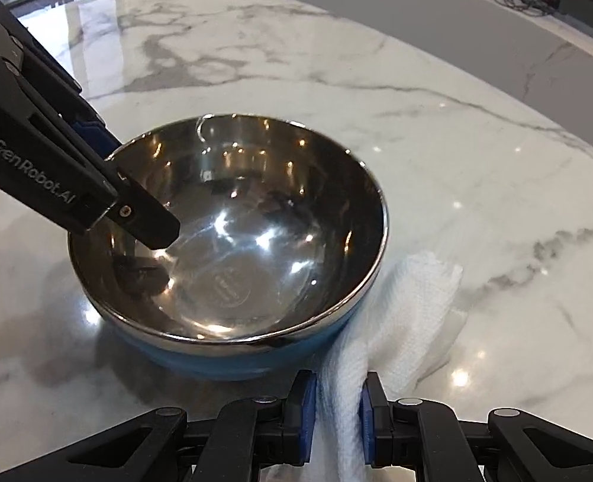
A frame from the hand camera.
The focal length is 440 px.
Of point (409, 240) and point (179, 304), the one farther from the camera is point (409, 240).
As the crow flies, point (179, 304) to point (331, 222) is 7 centimetres.
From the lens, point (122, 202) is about 17 centimetres away.
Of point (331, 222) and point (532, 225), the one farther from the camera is point (532, 225).
